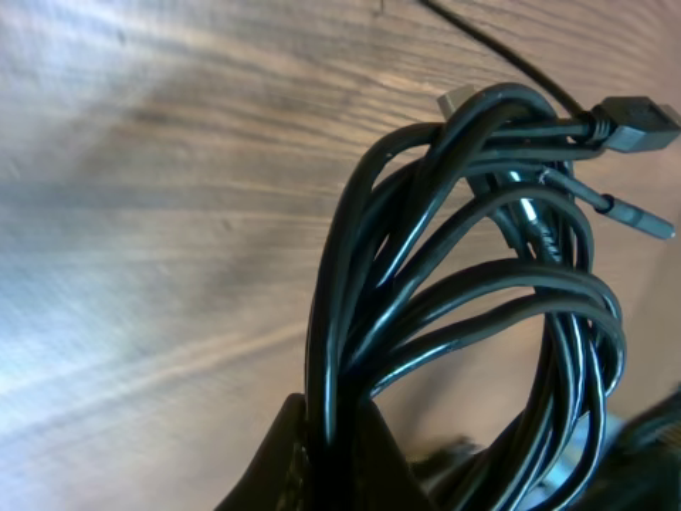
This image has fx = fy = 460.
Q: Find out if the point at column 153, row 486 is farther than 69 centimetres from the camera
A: no
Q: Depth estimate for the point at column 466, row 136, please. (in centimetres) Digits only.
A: 9.9
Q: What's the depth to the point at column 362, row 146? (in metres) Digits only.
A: 0.280
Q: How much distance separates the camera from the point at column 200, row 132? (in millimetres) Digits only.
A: 218
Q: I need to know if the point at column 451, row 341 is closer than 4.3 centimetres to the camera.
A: no
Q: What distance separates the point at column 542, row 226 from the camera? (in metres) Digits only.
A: 0.128
